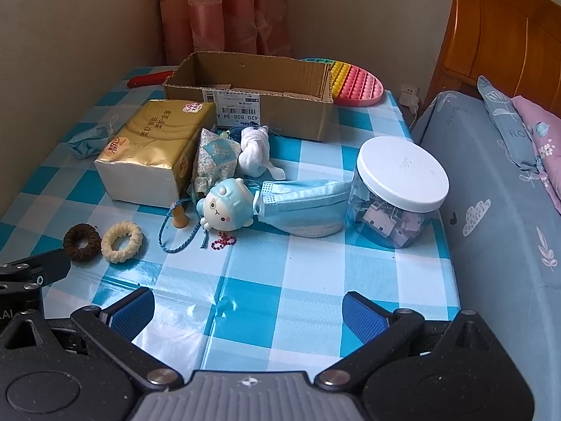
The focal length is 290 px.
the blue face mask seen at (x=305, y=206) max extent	8.9 centimetres
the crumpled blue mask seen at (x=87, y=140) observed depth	34.3 centimetres
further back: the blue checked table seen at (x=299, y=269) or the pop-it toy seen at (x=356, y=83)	the pop-it toy
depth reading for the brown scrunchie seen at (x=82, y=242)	28.1 centimetres
